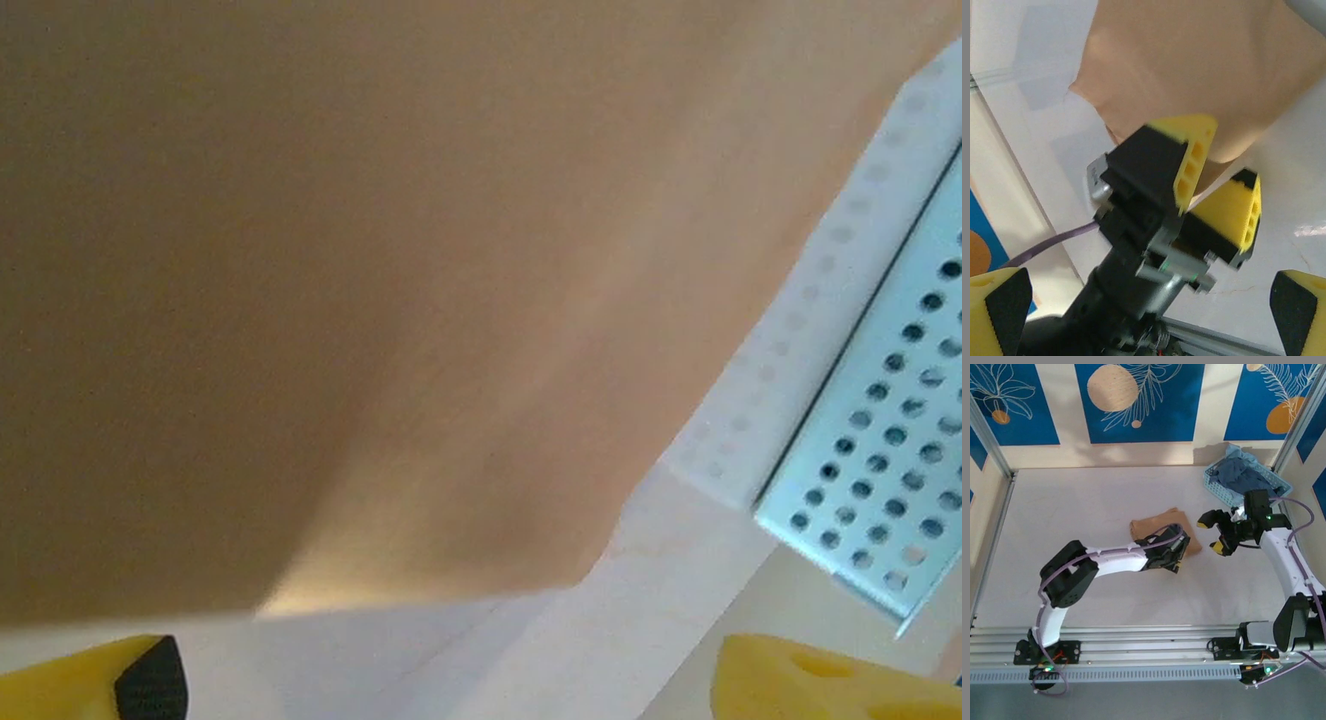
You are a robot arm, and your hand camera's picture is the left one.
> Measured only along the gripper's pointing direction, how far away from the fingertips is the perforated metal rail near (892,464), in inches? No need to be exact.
The perforated metal rail near (892,464): 8 in.
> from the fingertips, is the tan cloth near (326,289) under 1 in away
no
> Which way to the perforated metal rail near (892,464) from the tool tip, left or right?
Right for the perforated metal rail near (892,464).
